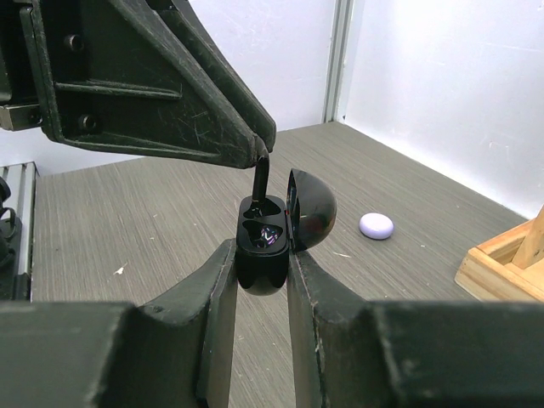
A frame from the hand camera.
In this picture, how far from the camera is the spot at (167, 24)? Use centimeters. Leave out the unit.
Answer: 13.7
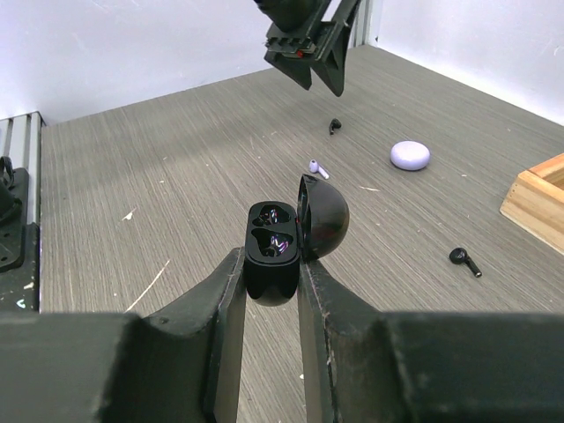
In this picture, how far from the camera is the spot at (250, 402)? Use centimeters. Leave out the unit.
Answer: 25.4
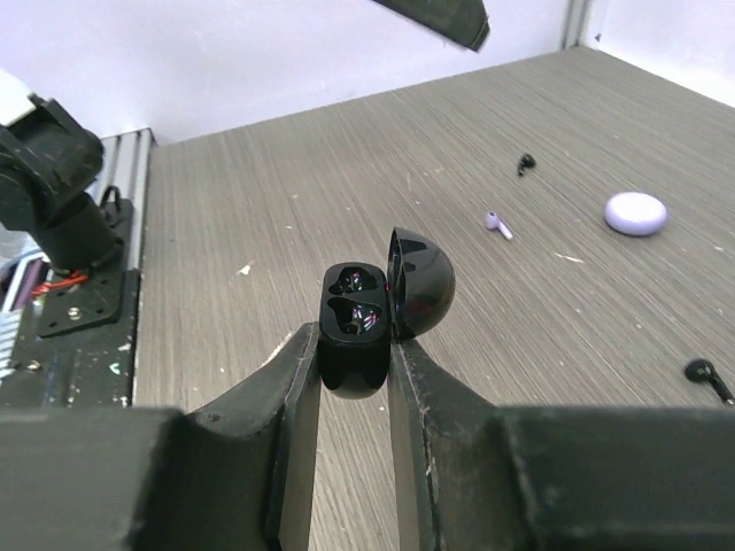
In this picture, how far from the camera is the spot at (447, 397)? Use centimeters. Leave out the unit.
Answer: 8.6
